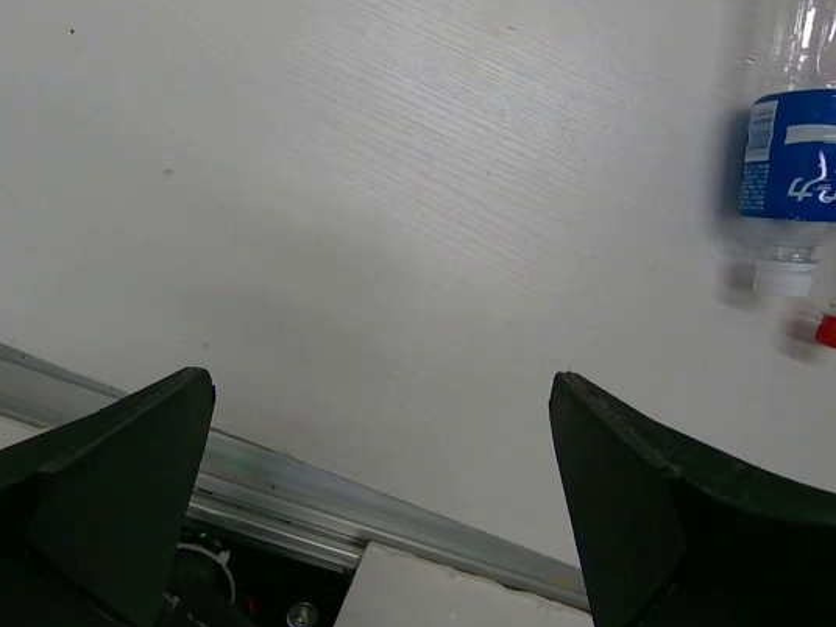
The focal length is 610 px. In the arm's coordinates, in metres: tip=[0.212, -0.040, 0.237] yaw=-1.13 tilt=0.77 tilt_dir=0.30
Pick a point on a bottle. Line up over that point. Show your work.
Bottle: pixel (819, 70)
Where the gripper would land: (344, 296)
Gap right in the picture ≈ 0.296 m
Gap up in the picture ≈ 0.139 m
Picture right, in the arm's axes = (cos(yaw), sin(yaw)) = (cos(-1.13), sin(-1.13)) = (0.427, -0.904)
Picture up, in the arm's axes = (-sin(yaw), cos(yaw)) = (0.904, 0.427)
Move = gap right × picture right + gap up × picture up = 0.296 × (0.427, -0.904) + 0.139 × (0.904, 0.427) = (0.252, -0.208) m
Target = tip + move = (0.212, -0.040) + (0.252, -0.208) = (0.464, -0.248) m
Length of the move = √(0.252² + (-0.208)²) = 0.327 m
Lined up before moving (within 0.02 m)? 0.327 ≥ 0.02, so no
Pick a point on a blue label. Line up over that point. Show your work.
Blue label: pixel (811, 138)
Where the gripper would land: (344, 296)
Gap right in the picture ≈ 0.247 m
Gap up in the picture ≈ 0.088 m
Picture right, in the arm's axes = (cos(yaw), sin(yaw)) = (cos(-1.13), sin(-1.13)) = (0.427, -0.904)
Picture up, in the arm's axes = (-sin(yaw), cos(yaw)) = (0.904, 0.427)
Move = gap right × picture right + gap up × picture up = 0.247 × (0.427, -0.904) + 0.088 × (0.904, 0.427) = (0.185, -0.186) m
Target = tip + move = (0.212, -0.040) + (0.185, -0.186) = (0.397, -0.226) m
Length of the move = √(0.185² + (-0.186)²) = 0.262 m
Lined up before moving (within 0.02 m)? 0.262 ≥ 0.02, so no
